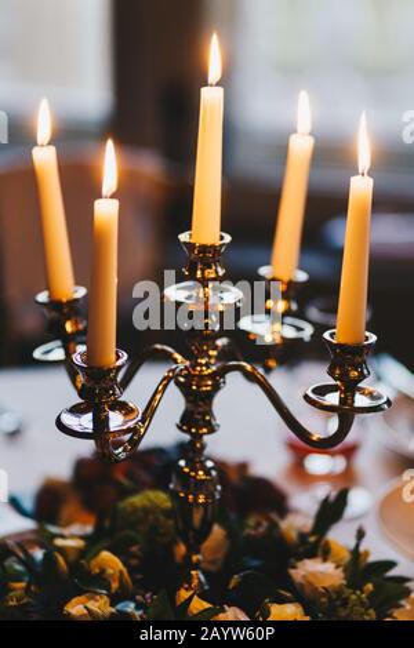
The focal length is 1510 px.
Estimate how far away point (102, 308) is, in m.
1.107
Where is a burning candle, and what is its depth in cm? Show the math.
Position in the image: (356, 248)
Edge pixels: (351, 342), (365, 116)
Size in pixels = √((365 − 351)² + (342 − 116)²) = 226 px
Physical size ≈ 17.2 cm
Depth = focal length × physical size / size in pixels = 1510 × 17.2 / 226 = 114.9 cm
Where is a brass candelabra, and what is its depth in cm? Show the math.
Position in the image: (198, 388)
Edge pixels: (37, 357), (385, 396)
Size in pixels = √((385 − 37)² + (396 − 357)²) = 350 px
Physical size ≈ 28.4 cm
Depth = focal length × physical size / size in pixels = 1510 × 28.4 / 350 = 122.5 cm
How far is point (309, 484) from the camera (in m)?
1.589
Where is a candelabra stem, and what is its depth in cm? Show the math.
Position in the image: (195, 506)
Edge pixels: (193, 590), (196, 434)
Size in pixels = √((196 − 193)² + (590 − 434)²) = 156 px
Physical size ≈ 13.3 cm
Depth = focal length × physical size / size in pixels = 1510 × 13.3 / 156 = 128.7 cm
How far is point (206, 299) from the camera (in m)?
1.205
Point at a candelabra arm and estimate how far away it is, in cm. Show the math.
Position in the image: (286, 411)
Edge pixels: (222, 364), (340, 443)
Size in pixels = √((340 − 222)² + (443 − 364)²) = 142 px
Physical size ≈ 11.4 cm
Depth = focal length × physical size / size in pixels = 1510 × 11.4 / 142 = 121.2 cm
